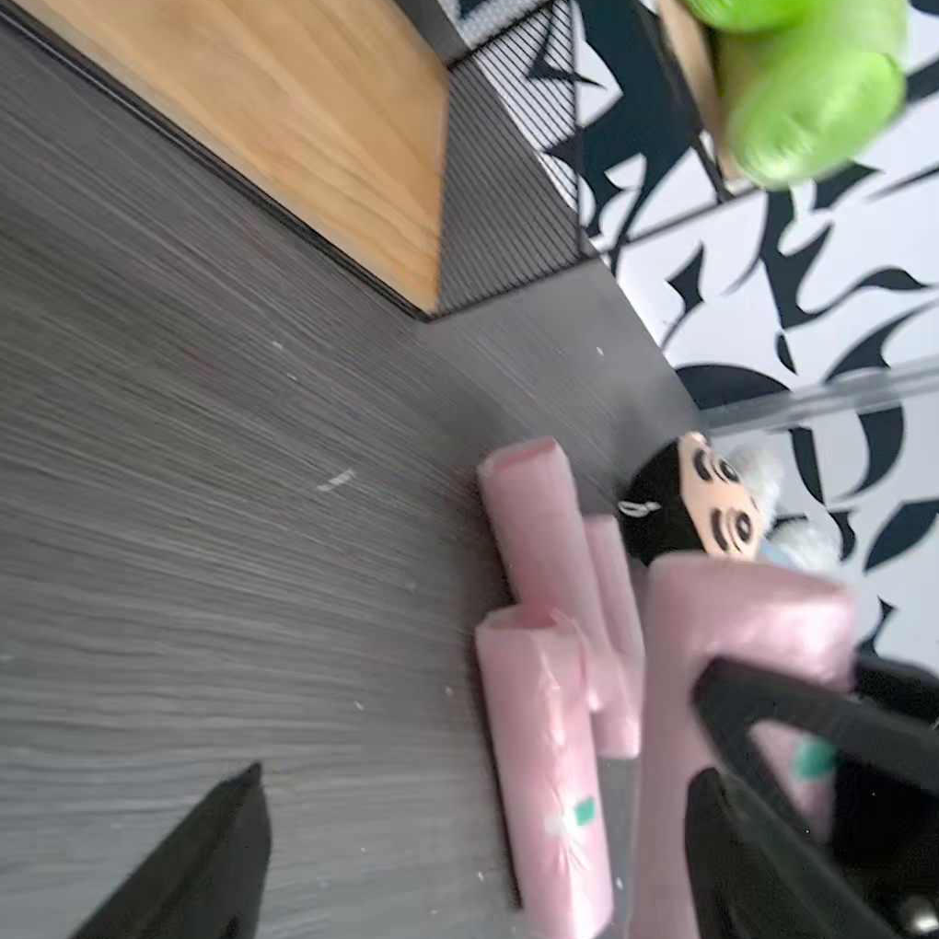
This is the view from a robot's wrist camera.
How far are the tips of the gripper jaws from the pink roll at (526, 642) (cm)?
It's 20.2 cm.
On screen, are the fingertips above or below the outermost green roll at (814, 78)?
In the photo, the fingertips are below the outermost green roll at (814, 78).
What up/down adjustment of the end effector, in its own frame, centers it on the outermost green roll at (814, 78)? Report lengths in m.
Shift 0.101 m up.
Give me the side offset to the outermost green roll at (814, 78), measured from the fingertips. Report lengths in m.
Something like 0.100 m to the right.
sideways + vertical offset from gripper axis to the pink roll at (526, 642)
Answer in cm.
Shift 2.9 cm to the right and 11.4 cm down.
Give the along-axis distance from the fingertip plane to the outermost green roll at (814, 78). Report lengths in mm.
The outermost green roll at (814, 78): 144 mm.
